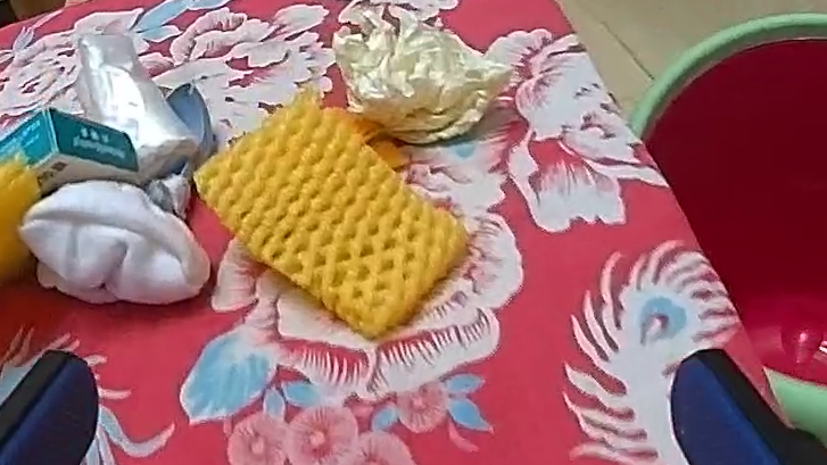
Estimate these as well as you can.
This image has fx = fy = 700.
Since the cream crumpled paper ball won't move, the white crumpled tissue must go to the right in the image to meet it.
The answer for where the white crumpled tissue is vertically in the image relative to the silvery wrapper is down.
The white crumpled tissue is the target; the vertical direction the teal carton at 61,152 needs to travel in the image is down.
